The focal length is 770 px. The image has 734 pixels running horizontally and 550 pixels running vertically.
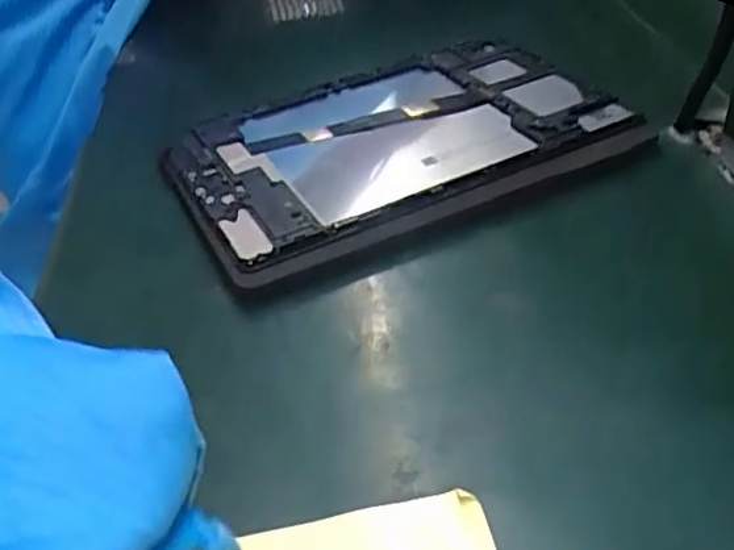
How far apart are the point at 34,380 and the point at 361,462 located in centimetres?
11.9

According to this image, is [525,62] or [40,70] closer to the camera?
[525,62]

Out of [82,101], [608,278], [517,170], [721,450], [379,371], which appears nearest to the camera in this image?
[721,450]

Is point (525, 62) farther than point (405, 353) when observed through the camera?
Yes

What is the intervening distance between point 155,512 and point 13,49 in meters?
0.65

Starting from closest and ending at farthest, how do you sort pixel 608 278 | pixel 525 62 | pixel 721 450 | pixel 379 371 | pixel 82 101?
pixel 721 450
pixel 379 371
pixel 608 278
pixel 525 62
pixel 82 101

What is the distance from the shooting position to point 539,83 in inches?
18.52

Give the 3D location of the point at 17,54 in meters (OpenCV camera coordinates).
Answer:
(-0.321, -0.202, 0.705)

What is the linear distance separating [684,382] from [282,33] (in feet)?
1.42

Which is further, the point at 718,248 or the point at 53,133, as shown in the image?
the point at 53,133

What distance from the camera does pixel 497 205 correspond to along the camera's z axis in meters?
0.38

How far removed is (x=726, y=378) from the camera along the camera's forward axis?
29.8 centimetres

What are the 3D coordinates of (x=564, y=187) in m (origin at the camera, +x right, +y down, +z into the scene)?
(0.103, -0.045, 0.397)

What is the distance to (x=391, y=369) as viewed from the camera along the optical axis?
311 mm

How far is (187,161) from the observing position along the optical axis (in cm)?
43.1

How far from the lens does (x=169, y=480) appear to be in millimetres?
189

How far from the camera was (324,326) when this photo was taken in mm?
335

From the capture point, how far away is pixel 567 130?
417mm

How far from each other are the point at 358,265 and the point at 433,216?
0.05 meters

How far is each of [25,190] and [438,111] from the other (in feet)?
1.46

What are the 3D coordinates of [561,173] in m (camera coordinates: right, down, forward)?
(0.102, -0.053, 0.402)

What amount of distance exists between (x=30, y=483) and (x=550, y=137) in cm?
32.0

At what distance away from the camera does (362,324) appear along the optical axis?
0.33 meters
